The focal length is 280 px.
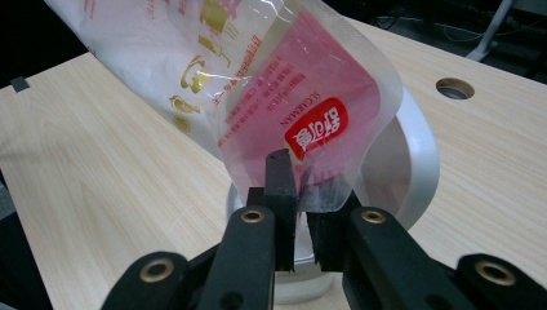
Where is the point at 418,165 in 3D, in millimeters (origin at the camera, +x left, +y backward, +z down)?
(-56, -107, 4)

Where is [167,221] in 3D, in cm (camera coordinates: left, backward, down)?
(11.1, -29.4, 6.9)

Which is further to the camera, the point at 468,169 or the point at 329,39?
the point at 468,169

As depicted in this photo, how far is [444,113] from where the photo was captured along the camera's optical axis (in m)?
0.365

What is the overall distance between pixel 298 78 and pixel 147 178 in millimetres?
292

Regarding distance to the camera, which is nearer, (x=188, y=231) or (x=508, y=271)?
(x=508, y=271)

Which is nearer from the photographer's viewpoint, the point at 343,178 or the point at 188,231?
the point at 343,178

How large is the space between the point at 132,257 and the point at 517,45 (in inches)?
77.44

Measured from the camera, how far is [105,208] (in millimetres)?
309

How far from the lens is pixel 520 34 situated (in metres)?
1.507

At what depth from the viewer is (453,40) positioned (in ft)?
4.997

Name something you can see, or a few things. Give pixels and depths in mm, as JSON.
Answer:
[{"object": "open hinged lid", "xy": [413, 160], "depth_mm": 107}, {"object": "bag", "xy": [278, 83], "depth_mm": 95}]

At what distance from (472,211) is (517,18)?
6.062ft

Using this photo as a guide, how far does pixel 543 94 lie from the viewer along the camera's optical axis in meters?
0.374

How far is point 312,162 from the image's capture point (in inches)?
3.65

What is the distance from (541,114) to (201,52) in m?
0.441

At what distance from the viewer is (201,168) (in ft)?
1.098

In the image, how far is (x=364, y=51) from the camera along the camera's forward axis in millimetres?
77
